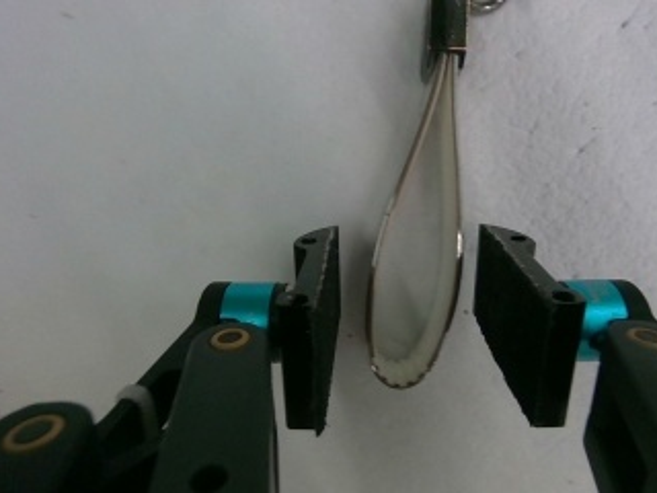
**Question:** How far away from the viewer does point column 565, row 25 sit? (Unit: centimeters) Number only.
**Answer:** 10.7

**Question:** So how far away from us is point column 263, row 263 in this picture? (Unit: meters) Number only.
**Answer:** 0.117

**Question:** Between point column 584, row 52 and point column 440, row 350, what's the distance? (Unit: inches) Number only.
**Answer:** 3.3

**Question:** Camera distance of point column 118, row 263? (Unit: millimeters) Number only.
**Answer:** 121

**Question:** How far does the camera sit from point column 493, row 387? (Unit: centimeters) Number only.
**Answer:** 11.3

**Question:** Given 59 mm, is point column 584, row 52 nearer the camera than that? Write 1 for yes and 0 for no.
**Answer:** 0

